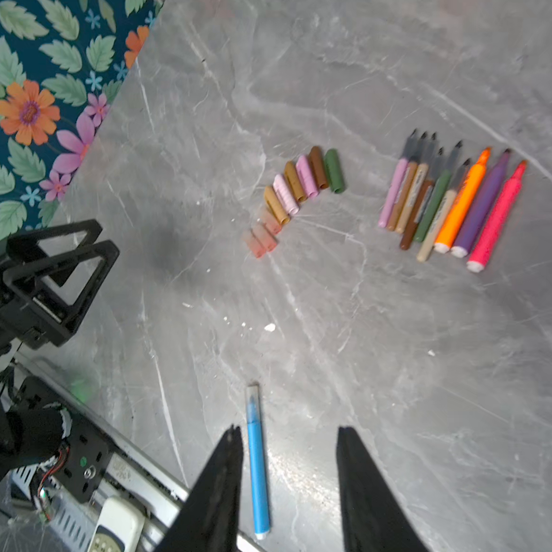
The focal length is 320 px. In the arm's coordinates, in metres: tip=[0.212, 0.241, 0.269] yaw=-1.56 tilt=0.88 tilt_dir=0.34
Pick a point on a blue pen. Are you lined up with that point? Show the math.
Blue pen: pixel (254, 430)
Going straight down, the gripper lands at: (375, 403)
Error right in the image ≈ -0.130 m
Error up in the image ≈ -0.027 m
Image right, in the arm's axes = (cos(yaw), sin(yaw)) = (cos(-1.56), sin(-1.56)) = (0.011, -1.000)
Image up, in the arm's axes = (-sin(yaw), cos(yaw)) = (1.000, 0.011)
Move = error right × image right + error up × image up = -0.130 × (0.011, -1.000) + (-0.027) × (1.000, 0.011) = (-0.028, 0.130) m
Target = tip + move = (0.212, 0.241) + (-0.028, 0.130) = (0.184, 0.371) m
Distance to move = √((-0.028)² + 0.130²) = 0.133 m
Lined up (within 0.02 m)? 0.133 ≥ 0.02, so no
